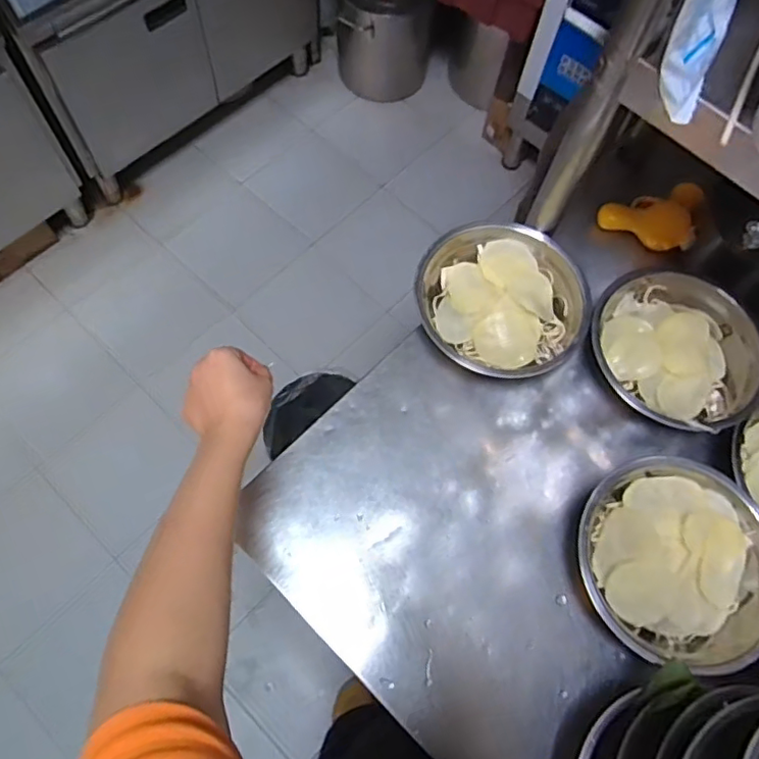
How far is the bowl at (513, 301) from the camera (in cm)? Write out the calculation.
Opposite edges: (416, 300), (589, 300)
Physical size ≈ 20.1 cm
Size in the image = 589 − 416 = 173 px
Focal length ≈ 590 px
Depth = focal length × physical size ÷ size in the image = 590 × 20.1 ÷ 173 = 68.5 cm
